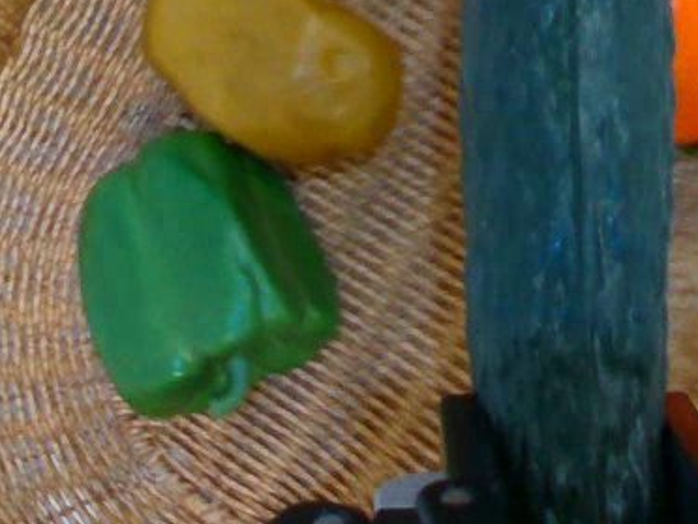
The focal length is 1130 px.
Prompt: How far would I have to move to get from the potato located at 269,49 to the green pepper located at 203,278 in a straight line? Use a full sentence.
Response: The 3D distance between the potato located at 269,49 and the green pepper located at 203,278 comes to 0.074 metres.

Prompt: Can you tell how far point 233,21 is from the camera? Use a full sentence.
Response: The distance from the camera to point 233,21 is 0.351 metres.

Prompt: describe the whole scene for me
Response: A green bell pepper and a yellowish-brown potato-like item sit on a woven wicker surface. A long dark green cucumber fills much of the right side, with its lower end between the black gripper jaws. Part of something bright orange shows at the right edge.

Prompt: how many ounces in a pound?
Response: 16 ounces

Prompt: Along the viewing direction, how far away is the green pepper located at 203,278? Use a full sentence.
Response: Looking through the camera, the green pepper located at 203,278 is about 0.334 metres away.

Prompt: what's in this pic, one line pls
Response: A close-up wrist-camera view of produce on a woven surface, with a long dark green item at the gripper.

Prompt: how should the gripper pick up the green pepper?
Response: Close gently around its sides with light, even force so it isn't crushed or knocked away.

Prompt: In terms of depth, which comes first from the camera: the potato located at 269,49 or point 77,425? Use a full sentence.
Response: Looking at the potato located at 269,49 and point 77,425, the camera sits closer to the potato located at 269,49.

